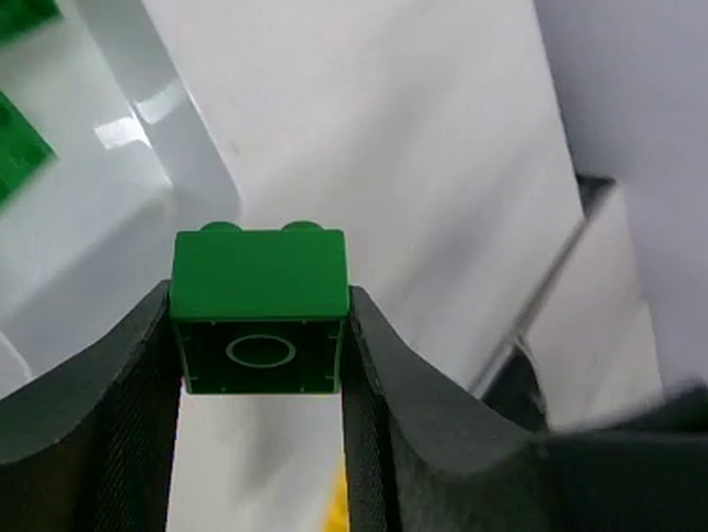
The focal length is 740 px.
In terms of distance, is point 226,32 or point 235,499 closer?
point 226,32

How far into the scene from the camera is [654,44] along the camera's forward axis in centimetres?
51.9

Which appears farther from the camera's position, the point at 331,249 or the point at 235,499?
the point at 235,499

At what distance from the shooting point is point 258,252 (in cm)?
13.0

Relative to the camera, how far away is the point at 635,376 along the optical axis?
0.720 metres

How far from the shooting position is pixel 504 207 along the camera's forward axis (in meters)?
0.502

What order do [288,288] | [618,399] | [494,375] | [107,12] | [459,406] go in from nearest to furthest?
1. [459,406]
2. [288,288]
3. [107,12]
4. [494,375]
5. [618,399]

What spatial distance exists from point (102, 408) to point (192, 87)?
0.235 m

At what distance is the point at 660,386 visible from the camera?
77.3 centimetres

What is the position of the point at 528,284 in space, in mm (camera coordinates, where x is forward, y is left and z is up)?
(543, -124, -13)

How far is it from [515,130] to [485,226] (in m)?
0.070

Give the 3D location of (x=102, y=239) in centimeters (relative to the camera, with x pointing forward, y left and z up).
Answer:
(27.4, 9.6, 1.0)

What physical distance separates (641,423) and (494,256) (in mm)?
226

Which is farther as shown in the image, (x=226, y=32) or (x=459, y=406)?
(x=226, y=32)

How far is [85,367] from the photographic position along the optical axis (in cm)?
9.7

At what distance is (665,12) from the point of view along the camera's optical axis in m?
0.499

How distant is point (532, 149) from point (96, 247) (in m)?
0.341

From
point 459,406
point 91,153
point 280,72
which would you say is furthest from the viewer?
point 280,72

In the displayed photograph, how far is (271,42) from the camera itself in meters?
0.326

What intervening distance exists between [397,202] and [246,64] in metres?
0.131

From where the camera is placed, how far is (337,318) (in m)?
0.127

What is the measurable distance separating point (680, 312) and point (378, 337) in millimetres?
642

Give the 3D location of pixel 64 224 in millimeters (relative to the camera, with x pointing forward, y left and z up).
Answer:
(261, 106, 15)
